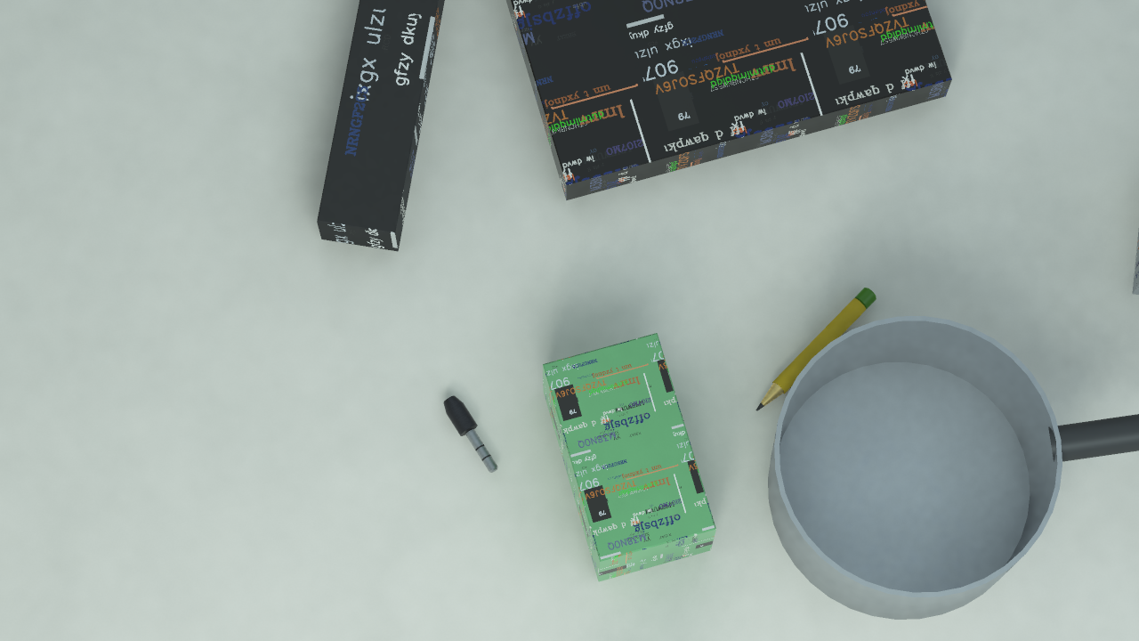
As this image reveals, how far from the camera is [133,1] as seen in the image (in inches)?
77.42

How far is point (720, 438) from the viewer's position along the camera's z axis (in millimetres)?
1894

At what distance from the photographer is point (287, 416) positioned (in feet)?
6.221

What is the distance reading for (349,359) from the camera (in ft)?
6.253

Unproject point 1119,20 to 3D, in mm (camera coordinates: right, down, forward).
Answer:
(355, -193, 1966)

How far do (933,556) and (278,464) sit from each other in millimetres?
409

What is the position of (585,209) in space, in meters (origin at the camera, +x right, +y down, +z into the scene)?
(0.010, -0.070, 1.932)

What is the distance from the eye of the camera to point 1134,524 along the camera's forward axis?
74.05 inches

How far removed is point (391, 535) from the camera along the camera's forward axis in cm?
187.7

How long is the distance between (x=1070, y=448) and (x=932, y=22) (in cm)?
30.3

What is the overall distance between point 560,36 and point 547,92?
0.038 metres

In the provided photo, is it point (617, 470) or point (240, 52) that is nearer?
point (617, 470)

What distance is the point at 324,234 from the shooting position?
6.277 ft

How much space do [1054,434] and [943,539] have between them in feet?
0.382

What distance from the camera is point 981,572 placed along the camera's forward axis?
186.9cm
